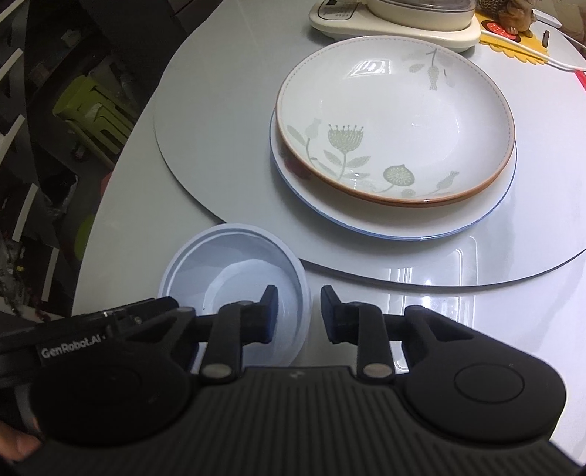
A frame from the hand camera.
Compute the depth of the point at (184, 248) in camera coordinates. (Unit: centimeters)
Answer:
17.9 cm
What depth would a depth sensor at the camera report for the point at (111, 266)? (Unit: centimeters)
Answer:
28.2 cm
What's the camera's distance to the point at (360, 196)? (Unit: centimeters)
Answer:
15.7 cm
